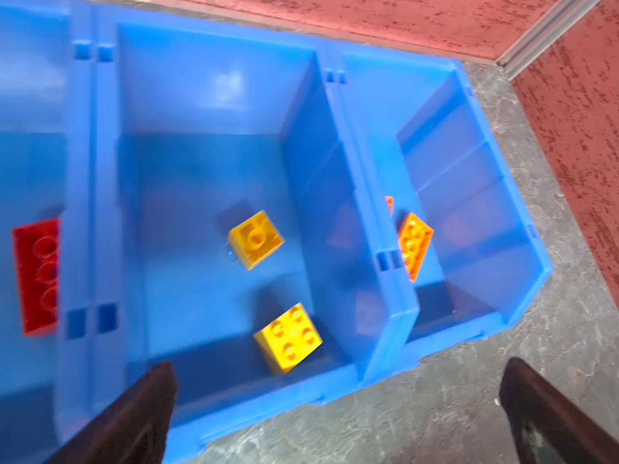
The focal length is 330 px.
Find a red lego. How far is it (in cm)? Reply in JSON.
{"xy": [38, 235], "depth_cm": 21.3}
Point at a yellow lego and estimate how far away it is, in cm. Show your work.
Position in the image: (288, 340)
Opposite edges: (275, 320), (302, 359)
Span in pixels = sqrt((302 - 275)**2 + (359 - 320)**2) = 47 px
Actual span ~ 3.2 cm
Depth = focal length * actual span / span in pixels = 330 * 3.2 / 47 = 22.5 cm
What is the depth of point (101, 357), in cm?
13.5
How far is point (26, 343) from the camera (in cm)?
20.6
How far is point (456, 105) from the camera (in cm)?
33.0
